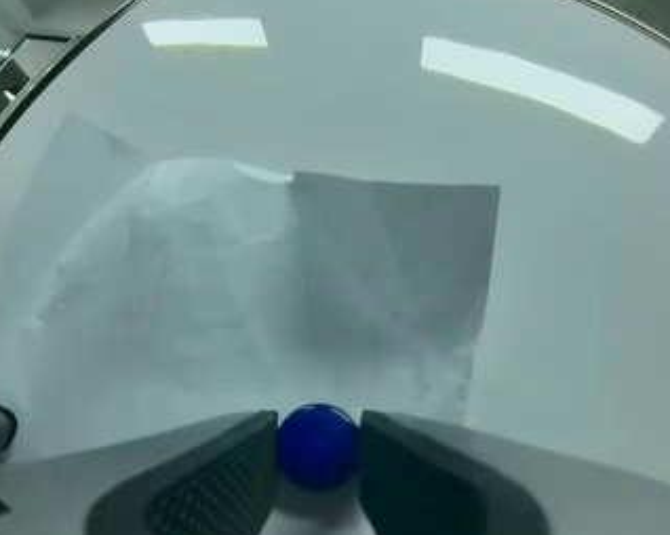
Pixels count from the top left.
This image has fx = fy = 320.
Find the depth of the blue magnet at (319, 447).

11.0 centimeters

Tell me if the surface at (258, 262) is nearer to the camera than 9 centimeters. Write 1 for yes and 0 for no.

0

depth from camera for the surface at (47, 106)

18.5 centimeters

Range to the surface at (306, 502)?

9.8 centimeters

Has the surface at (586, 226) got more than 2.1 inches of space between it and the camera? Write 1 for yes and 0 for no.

1

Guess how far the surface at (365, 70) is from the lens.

16.5 centimeters

